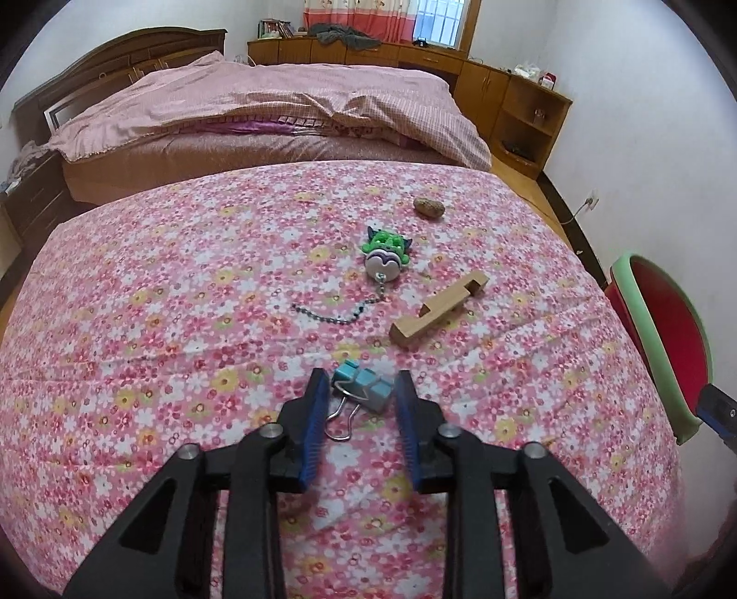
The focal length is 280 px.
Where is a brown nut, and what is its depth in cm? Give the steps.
Pixel: (431, 208)
Edge pixels: (413, 205), (444, 211)
Span in pixels = √((444 - 413)² + (211 - 205)²) = 32 px
Real span ≈ 2.4 cm
Distance from the camera = focal length × real span / span in pixels = 280 × 2.4 / 32 = 21.0 cm
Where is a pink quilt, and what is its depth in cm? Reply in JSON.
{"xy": [155, 331], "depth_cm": 12.4}
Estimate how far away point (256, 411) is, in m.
0.109
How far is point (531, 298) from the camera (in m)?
0.172
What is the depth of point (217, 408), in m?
0.108
